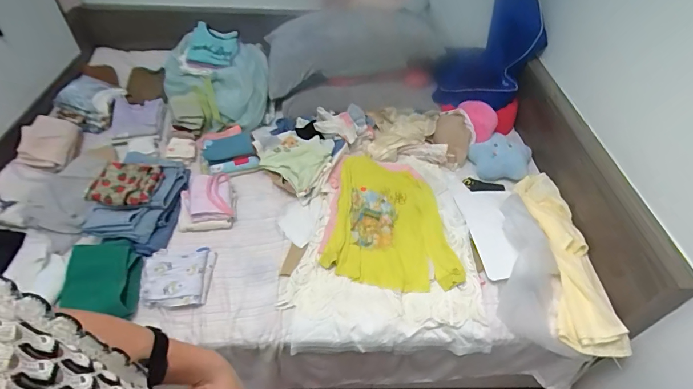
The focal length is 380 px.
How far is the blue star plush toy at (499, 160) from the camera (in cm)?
136.2
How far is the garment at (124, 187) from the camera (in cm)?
113.3
